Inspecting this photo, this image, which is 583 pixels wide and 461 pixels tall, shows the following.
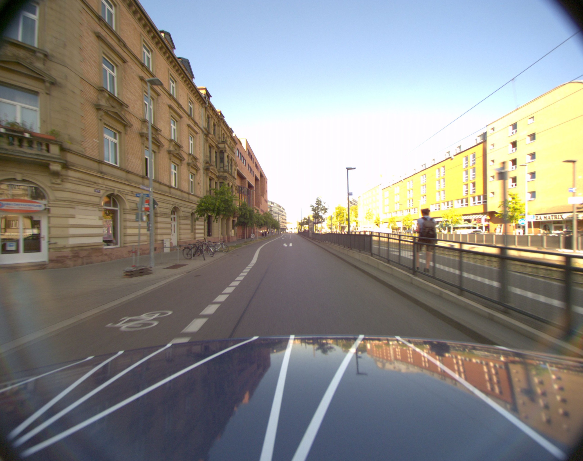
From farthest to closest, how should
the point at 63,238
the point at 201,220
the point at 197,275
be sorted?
the point at 201,220
the point at 63,238
the point at 197,275

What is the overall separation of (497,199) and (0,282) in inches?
2052

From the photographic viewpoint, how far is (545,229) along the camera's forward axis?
28.6 meters

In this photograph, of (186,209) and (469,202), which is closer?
(186,209)

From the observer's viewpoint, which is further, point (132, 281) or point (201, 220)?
point (201, 220)

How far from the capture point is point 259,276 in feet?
25.7

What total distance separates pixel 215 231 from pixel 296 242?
10.7 meters

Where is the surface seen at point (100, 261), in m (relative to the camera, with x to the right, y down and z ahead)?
(-9.86, 1.48, 10.48)

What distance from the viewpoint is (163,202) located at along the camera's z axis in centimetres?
1576

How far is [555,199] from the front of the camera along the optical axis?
2649 cm

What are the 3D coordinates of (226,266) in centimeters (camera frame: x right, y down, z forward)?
(-337, 171, 1040)

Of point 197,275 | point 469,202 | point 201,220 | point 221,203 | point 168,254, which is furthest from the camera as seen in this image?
point 469,202

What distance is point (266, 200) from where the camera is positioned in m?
73.4

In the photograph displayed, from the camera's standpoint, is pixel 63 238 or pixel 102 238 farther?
pixel 102 238

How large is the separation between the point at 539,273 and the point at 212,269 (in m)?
13.1

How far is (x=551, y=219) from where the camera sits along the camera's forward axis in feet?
88.2

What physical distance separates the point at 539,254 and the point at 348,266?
961 centimetres

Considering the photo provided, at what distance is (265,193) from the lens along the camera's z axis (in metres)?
72.1

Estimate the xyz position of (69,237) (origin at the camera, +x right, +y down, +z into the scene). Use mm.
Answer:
(-10029, 193, 9216)

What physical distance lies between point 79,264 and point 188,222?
400 inches

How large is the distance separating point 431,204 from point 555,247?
4605 centimetres

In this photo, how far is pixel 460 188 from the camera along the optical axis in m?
42.3

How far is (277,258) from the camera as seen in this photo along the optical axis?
12909 mm
